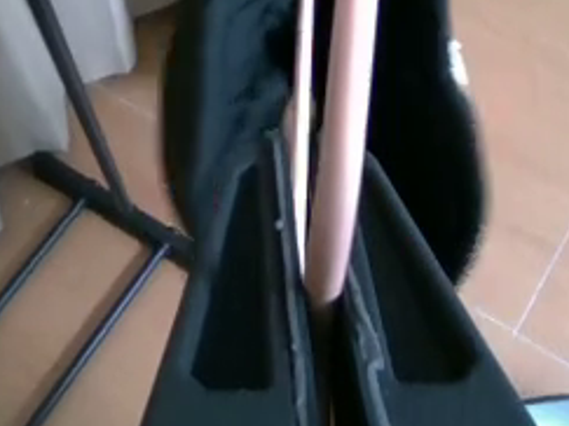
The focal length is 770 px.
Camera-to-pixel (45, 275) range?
Around 119.7 cm.
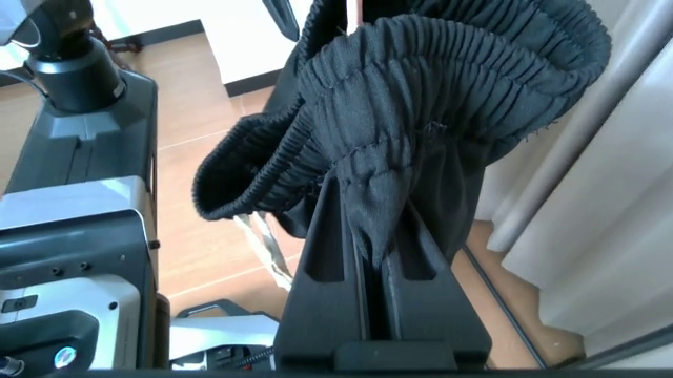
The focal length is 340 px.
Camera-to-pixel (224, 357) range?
Around 88.7 cm.
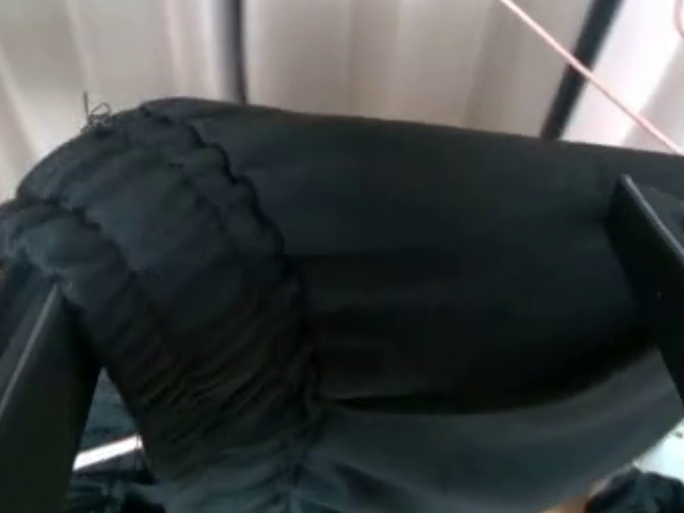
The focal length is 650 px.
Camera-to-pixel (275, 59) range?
Around 77.6 cm.
